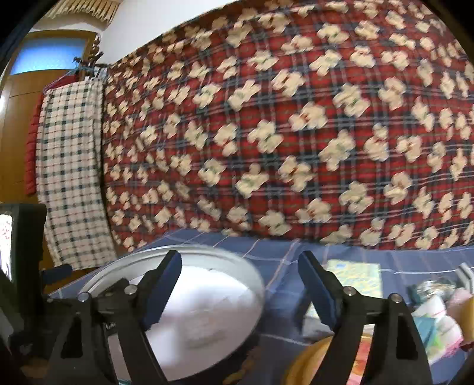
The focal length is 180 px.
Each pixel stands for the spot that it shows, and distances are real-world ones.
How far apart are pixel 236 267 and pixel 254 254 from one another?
127 millimetres

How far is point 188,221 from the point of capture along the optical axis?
59.5 centimetres

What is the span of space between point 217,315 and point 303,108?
0.41m

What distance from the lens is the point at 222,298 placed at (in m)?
0.26

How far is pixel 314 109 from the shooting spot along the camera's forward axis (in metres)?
0.32

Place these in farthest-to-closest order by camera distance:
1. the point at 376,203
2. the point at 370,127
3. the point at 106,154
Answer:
the point at 106,154 → the point at 376,203 → the point at 370,127

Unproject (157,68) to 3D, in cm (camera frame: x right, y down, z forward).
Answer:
(-29.4, -49.0, 47.0)

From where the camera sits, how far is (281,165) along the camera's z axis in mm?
380

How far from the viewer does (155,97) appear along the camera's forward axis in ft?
1.57

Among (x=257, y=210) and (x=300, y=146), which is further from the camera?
(x=257, y=210)

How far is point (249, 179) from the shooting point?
0.42 m

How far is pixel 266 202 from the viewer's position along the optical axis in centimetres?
42.3

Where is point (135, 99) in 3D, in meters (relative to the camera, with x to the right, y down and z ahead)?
(-0.396, -0.401, 0.527)

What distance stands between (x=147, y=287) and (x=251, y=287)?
0.686 feet

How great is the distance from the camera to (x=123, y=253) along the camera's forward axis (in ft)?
2.46

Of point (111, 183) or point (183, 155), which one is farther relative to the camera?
point (111, 183)

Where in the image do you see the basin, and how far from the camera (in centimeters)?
[207, 251], 32.1 centimeters

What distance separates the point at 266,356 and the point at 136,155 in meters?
0.76
